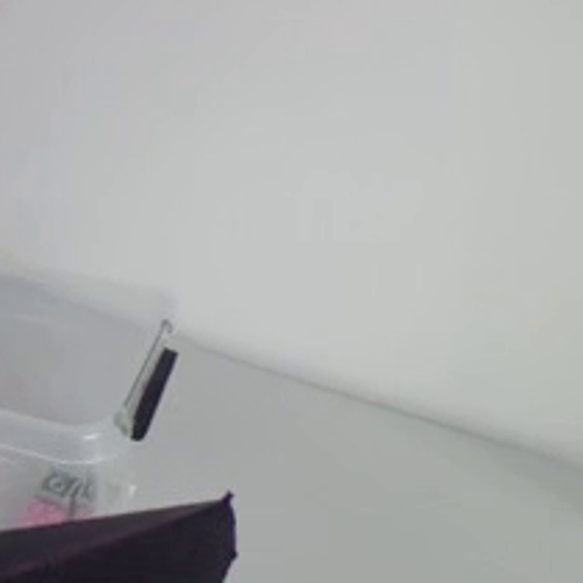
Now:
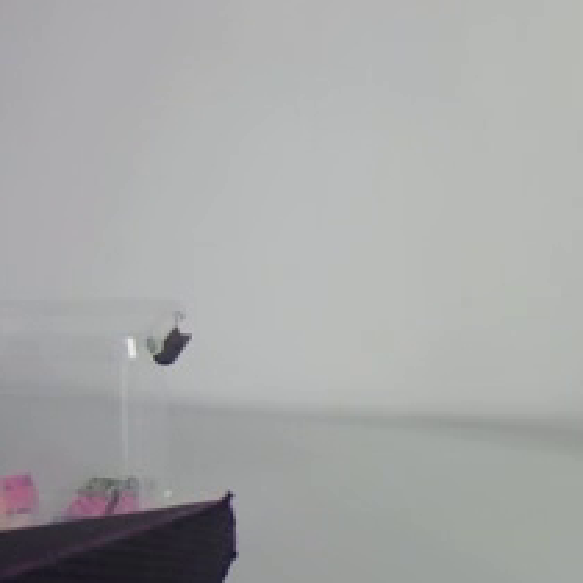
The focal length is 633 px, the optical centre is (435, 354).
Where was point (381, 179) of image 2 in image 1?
[451, 148]
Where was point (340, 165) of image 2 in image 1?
[406, 119]
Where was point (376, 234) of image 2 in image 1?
[427, 209]
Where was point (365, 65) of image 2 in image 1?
[467, 8]
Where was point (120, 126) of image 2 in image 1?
[158, 6]
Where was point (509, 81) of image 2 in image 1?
out of view
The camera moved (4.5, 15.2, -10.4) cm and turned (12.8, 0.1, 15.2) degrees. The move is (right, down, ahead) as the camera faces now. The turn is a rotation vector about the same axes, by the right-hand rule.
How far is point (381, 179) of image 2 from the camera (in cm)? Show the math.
In image 1: (451, 148)
Lens distortion: too large to triangulate
Estimated depth ~ 76.4 cm
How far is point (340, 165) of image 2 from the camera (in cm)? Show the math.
In image 1: (406, 119)
Lens distortion: too large to triangulate
Estimated depth ~ 75.9 cm
